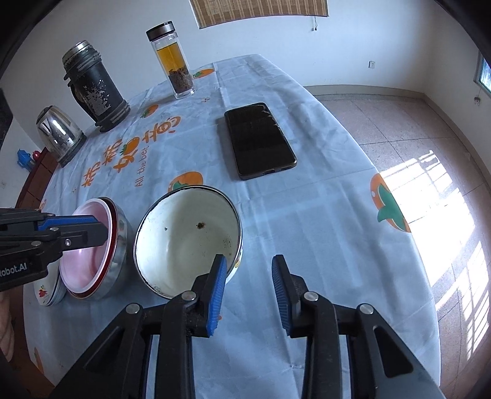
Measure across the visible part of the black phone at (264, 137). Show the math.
True span ≈ 7.3 cm
Edge pixels: (232, 146), (283, 133)
Span in pixels = sqrt((283 - 232)^2 + (146 - 133)^2) = 53 px
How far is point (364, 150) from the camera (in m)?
1.228
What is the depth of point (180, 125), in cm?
32.0
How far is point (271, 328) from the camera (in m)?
0.144
